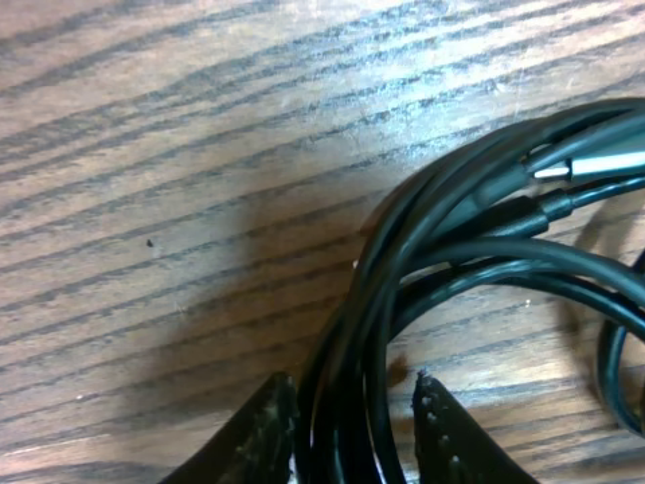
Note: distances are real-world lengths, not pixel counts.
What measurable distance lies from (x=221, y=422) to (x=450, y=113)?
0.300 feet

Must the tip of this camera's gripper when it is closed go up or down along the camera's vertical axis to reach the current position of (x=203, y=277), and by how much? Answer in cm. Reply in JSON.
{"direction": "up", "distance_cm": 2.6}

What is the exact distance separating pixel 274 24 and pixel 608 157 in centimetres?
7.8

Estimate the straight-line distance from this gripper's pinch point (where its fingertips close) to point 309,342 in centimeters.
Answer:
1.8

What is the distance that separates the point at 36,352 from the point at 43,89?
60 mm

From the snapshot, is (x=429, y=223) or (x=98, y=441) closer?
(x=429, y=223)

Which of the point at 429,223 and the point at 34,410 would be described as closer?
the point at 429,223

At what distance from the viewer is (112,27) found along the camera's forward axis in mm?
100

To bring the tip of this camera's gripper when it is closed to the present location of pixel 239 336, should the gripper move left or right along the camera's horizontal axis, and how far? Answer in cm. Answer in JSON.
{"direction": "left", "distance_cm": 2.7}

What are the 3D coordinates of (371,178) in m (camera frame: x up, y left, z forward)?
(0.015, -0.012, 0.101)

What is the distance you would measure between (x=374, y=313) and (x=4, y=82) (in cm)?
9.5

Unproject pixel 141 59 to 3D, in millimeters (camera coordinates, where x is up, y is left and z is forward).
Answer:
(40, 40, 100)

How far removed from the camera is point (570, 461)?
10.6 centimetres

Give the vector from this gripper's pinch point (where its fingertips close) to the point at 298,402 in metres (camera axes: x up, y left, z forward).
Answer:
(-0.002, 0.013, 0.004)

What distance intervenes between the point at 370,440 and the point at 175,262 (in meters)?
0.059

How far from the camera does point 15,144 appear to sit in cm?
10.3

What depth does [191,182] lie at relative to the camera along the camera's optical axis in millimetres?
102

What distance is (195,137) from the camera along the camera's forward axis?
10.1cm

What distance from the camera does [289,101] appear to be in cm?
10.0

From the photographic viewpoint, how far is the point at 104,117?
10.2 centimetres

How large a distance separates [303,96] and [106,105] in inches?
1.72

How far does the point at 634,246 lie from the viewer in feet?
0.328

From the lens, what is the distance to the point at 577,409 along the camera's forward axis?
10.5 centimetres

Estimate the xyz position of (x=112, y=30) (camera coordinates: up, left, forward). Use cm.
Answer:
(4.7, 4.6, 10.0)
